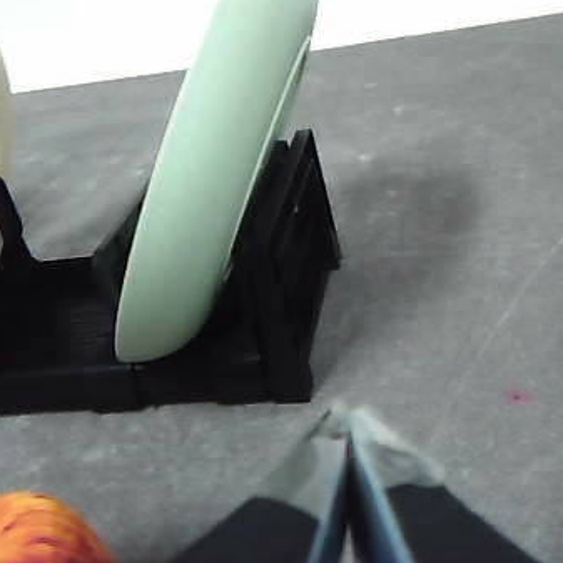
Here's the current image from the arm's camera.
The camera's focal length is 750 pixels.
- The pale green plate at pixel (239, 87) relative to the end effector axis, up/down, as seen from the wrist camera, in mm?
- Up by 43 mm.
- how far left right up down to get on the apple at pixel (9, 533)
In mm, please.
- Left by 92 mm; down by 64 mm.
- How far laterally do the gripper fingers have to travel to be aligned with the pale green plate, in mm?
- Left by 36 mm.
